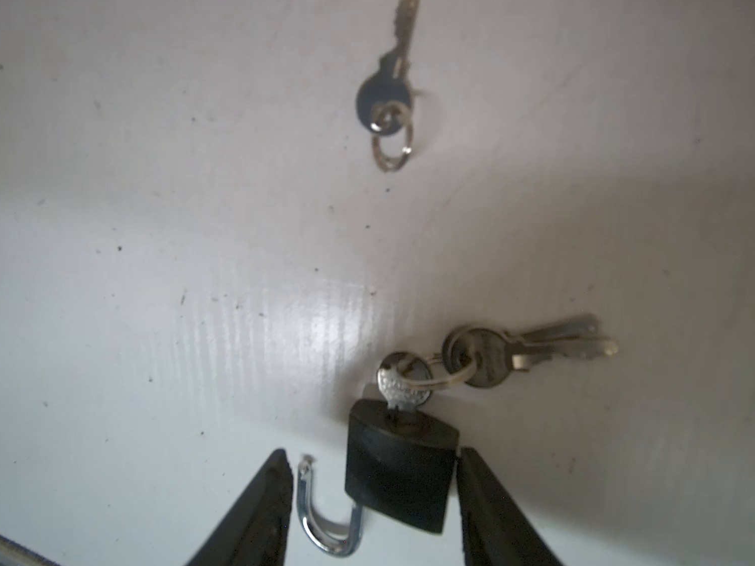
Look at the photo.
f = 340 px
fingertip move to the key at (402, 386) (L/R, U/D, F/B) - right 9 mm; up 17 mm; forward 12 mm
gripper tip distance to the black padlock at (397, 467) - 7 mm
